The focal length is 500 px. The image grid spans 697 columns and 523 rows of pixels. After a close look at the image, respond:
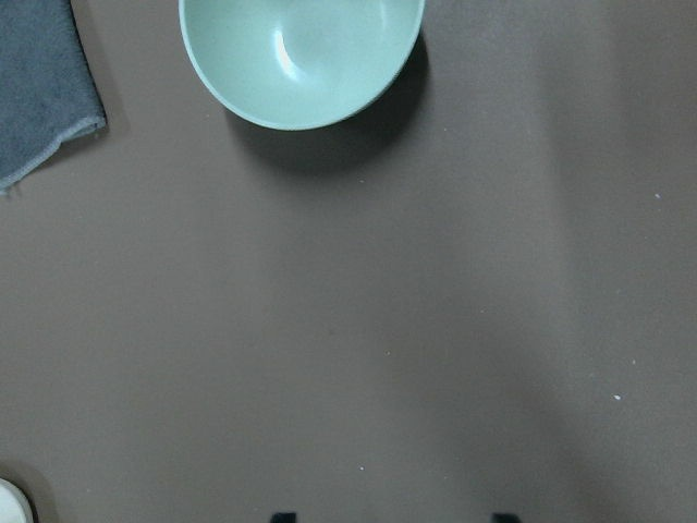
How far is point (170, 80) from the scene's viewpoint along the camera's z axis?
1.118 feet

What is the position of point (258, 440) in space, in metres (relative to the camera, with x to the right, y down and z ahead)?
(-0.064, 0.128, 0.356)

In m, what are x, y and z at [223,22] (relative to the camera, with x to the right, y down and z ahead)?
(-0.075, -0.141, 0.299)

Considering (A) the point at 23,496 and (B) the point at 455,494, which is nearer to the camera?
(B) the point at 455,494

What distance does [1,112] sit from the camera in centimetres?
36.2

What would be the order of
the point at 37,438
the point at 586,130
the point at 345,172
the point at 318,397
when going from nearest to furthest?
the point at 586,130 → the point at 345,172 → the point at 318,397 → the point at 37,438

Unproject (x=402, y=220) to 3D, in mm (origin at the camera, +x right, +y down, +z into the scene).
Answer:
(33, -25, 316)

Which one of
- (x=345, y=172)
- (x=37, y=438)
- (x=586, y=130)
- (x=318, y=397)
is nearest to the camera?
(x=586, y=130)

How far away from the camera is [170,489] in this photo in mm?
377

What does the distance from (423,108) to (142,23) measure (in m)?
0.201

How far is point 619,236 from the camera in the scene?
288mm

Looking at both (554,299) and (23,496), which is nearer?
(554,299)

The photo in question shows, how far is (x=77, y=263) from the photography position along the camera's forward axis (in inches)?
14.72

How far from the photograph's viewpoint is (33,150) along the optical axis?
14.28 inches

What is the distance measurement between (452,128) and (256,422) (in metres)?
0.237

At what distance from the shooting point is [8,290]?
1.284ft

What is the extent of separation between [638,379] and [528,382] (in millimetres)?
61

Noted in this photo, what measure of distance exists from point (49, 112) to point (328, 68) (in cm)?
20.2

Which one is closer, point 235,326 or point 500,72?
point 500,72

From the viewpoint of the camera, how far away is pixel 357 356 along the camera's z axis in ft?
1.090

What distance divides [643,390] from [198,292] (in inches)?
11.37

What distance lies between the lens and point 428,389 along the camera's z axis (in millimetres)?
324

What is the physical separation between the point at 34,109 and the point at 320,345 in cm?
26.3
